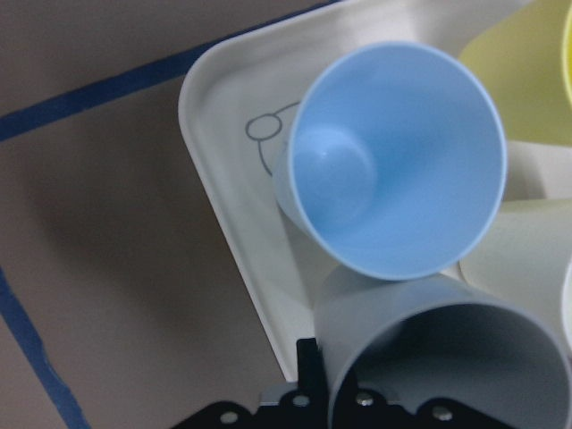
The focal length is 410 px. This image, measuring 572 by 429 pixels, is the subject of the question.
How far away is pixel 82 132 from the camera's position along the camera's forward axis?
0.612ft

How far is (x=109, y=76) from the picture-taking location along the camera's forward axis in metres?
0.186

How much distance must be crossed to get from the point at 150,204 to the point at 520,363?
16.6 centimetres

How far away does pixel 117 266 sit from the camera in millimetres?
196

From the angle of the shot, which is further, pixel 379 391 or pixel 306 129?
pixel 306 129

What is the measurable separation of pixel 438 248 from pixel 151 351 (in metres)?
0.145

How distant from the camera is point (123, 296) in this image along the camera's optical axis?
19.8 centimetres

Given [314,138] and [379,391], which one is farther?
[314,138]

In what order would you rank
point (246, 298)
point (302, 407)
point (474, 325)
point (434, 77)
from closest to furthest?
point (302, 407) < point (434, 77) < point (474, 325) < point (246, 298)

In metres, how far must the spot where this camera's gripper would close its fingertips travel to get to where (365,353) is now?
0.037

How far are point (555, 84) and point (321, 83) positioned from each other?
0.082m

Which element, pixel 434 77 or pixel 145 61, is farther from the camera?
pixel 145 61

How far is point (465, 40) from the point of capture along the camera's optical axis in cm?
22.1

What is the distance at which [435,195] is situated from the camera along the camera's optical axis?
0.519ft

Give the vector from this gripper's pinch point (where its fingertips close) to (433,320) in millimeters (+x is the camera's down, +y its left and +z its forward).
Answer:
(-11, -51, 23)

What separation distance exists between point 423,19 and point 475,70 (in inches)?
1.76

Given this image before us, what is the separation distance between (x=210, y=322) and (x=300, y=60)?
5.40 inches

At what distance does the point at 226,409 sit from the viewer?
0.106 metres

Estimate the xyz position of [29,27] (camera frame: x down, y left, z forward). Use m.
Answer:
(-0.081, 0.111, 0.177)

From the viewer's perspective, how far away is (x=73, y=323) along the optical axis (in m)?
0.194

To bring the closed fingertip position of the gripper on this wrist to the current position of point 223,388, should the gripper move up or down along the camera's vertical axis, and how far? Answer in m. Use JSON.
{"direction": "down", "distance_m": 0.032}

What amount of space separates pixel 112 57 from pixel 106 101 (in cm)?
2.0

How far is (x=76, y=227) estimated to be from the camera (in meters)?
0.190

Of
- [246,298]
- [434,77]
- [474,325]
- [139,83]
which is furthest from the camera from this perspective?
[246,298]

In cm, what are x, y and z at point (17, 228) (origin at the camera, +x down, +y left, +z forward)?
(0.5, 12.1, 18.5)

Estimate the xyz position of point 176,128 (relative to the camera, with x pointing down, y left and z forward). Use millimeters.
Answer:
(-41, 52, 194)

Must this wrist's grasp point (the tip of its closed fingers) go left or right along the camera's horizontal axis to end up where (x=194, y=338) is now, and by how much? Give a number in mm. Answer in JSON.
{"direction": "left", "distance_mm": 60}
